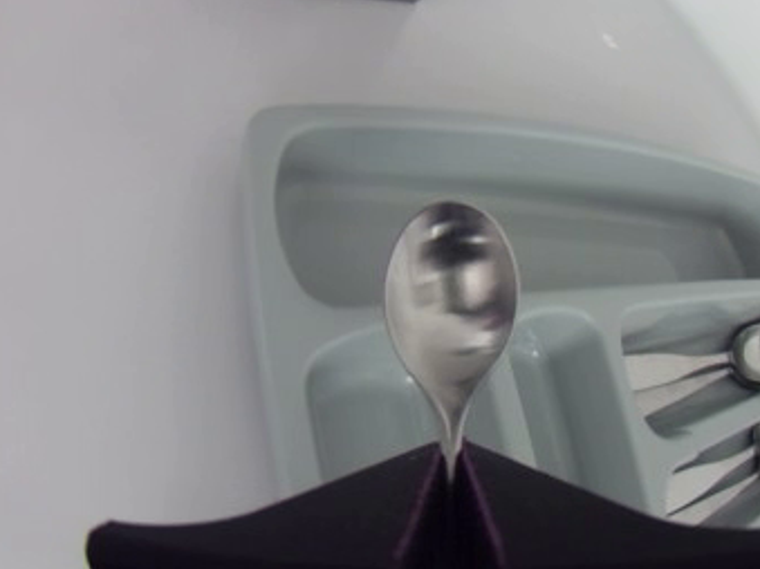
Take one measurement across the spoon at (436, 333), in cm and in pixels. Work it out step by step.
Actual size ≈ 2.3 cm
Edge pixels: (386, 316), (498, 354)
Size in pixels = √((498 - 386)² + (354 - 316)²) = 118 px
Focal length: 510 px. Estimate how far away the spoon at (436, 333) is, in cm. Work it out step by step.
Distance = focal length × actual size / size in pixels = 510 × 2.3 / 118 = 9.9 cm
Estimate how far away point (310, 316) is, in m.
0.146
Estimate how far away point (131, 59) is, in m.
0.180
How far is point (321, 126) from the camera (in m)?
0.172
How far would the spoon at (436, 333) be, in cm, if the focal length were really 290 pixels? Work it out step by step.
Distance = focal length × actual size / size in pixels = 290 × 2.3 / 118 = 5.7 cm
